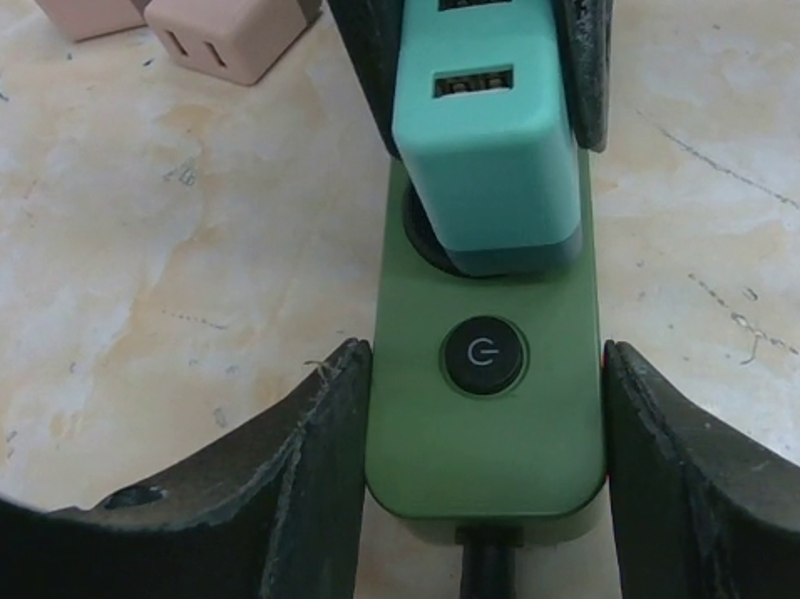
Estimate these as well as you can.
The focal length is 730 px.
The pink USB plug at (233, 9) sits, compared with the teal USB plug at (484, 141), to the left in the photo.
The way the pink USB plug at (233, 9) must go, vertically in the frame, to land at the teal USB plug at (484, 141) is down.
the teal USB plug at (484, 141) is the destination; in depth from the camera, the pink USB plug at (233, 9) goes closer
